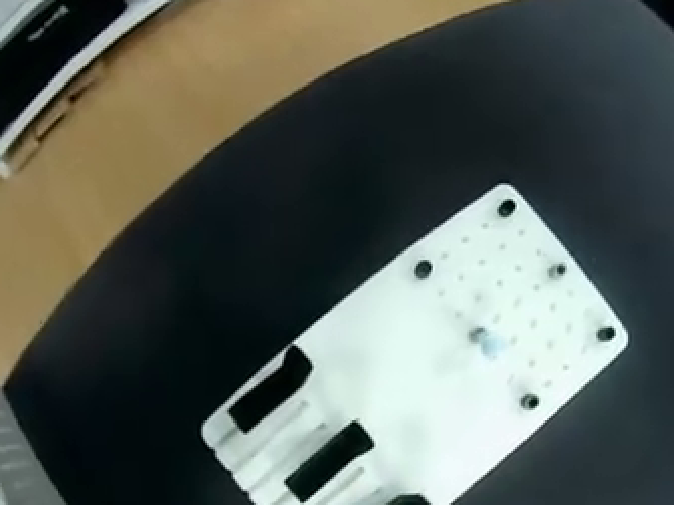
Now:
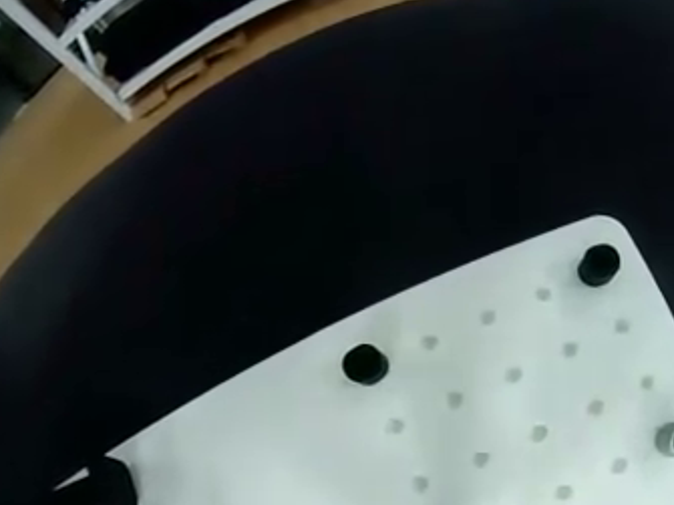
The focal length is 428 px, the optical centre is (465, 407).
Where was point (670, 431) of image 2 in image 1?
[554, 268]
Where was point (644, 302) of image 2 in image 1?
[528, 219]
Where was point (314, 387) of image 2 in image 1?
[398, 287]
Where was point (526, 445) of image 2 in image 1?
[496, 287]
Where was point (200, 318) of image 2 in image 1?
[312, 274]
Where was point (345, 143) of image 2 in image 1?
[363, 169]
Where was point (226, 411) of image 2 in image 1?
[352, 311]
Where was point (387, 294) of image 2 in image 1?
[416, 240]
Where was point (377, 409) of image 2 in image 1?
[430, 288]
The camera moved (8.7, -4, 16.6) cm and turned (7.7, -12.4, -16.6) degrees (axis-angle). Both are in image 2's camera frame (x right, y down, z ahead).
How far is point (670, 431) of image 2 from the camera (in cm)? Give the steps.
In image 1: (554, 268)
Lens distortion: too large to triangulate
Depth ~ 12.2 cm
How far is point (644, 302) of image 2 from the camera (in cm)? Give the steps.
In image 1: (528, 219)
Lens distortion: too large to triangulate
Depth ~ 13.3 cm
